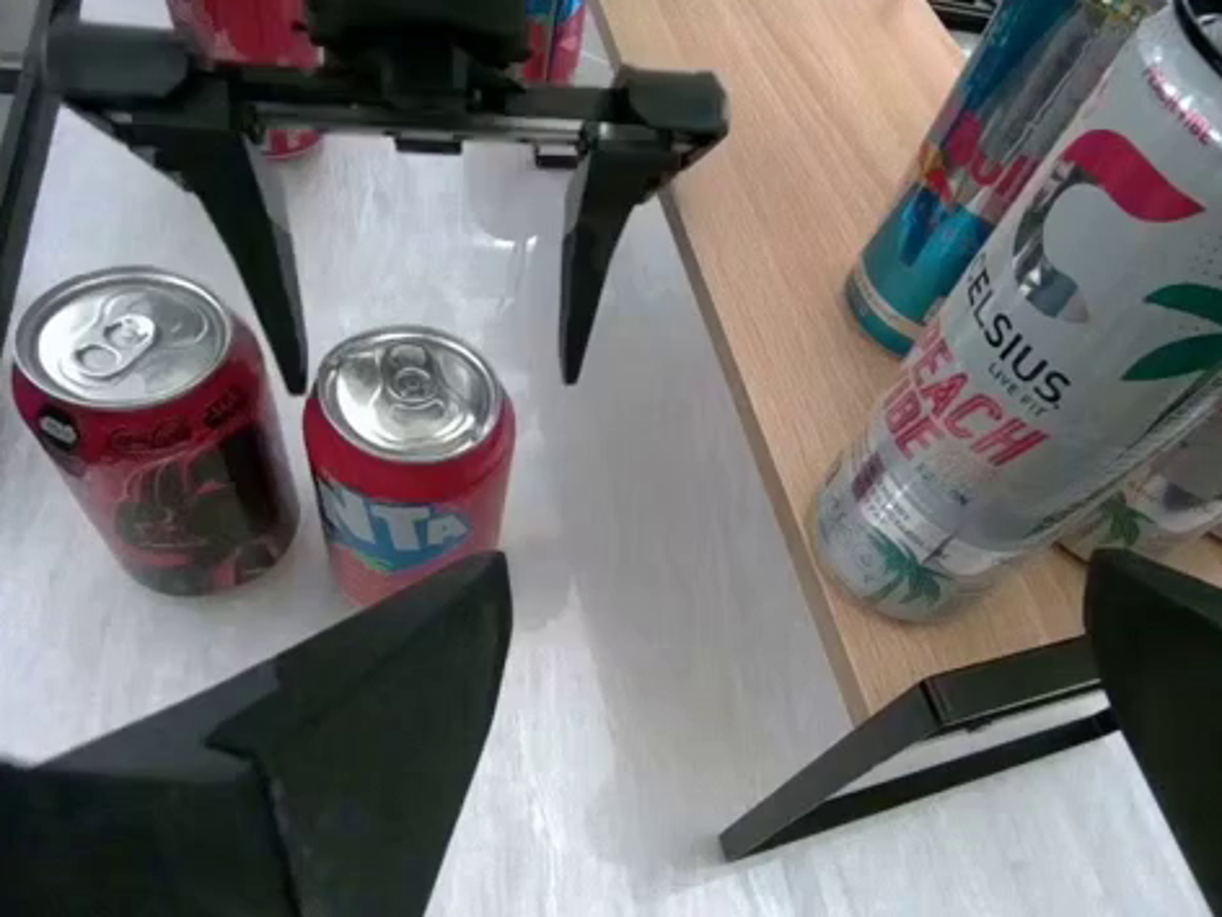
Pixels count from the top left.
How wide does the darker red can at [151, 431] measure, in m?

0.066 metres

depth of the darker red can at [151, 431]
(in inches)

9.5 inches

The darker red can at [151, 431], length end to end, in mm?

123 millimetres

